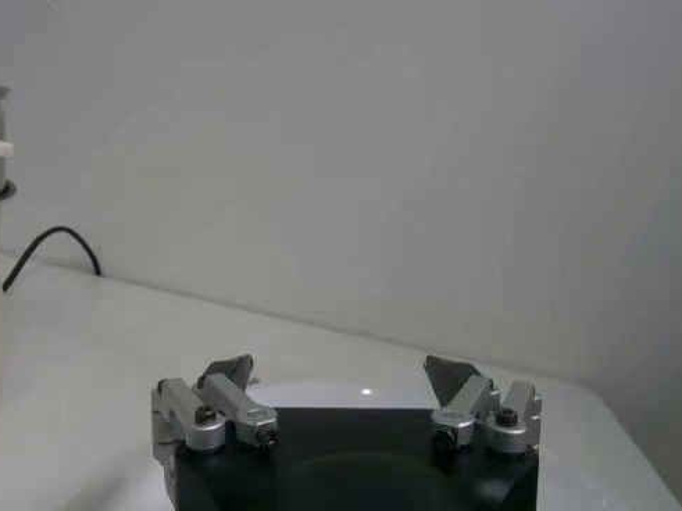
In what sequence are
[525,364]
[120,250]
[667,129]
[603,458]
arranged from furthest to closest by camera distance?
[120,250]
[525,364]
[667,129]
[603,458]

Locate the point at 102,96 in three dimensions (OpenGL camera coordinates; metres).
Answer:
(-0.295, 0.196, -0.543)

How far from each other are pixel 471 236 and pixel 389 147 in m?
0.130

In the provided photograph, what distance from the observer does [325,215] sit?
52.0cm

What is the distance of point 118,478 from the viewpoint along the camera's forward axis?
0.273m

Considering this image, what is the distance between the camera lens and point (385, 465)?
134 mm

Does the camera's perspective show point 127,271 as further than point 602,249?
Yes

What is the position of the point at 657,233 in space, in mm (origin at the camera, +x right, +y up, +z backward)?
(313, 21, -464)

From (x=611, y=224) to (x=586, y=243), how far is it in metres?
0.029

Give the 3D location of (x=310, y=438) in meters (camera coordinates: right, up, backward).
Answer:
(-0.010, -0.059, -0.147)

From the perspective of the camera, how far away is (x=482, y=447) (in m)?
0.149

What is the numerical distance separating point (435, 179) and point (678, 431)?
377 mm

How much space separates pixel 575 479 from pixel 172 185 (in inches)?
19.48

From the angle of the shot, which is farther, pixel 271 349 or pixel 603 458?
pixel 271 349

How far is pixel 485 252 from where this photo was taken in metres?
0.497

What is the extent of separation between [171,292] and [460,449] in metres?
0.501

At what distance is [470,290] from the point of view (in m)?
0.509

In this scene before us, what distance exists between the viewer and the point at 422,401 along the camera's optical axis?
1.353 ft

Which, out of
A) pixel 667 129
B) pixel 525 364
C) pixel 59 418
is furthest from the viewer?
pixel 525 364

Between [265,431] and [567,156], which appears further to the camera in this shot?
[567,156]

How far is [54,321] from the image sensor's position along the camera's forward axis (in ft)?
1.479

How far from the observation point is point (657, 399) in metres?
0.500

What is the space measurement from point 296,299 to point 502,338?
0.783 feet
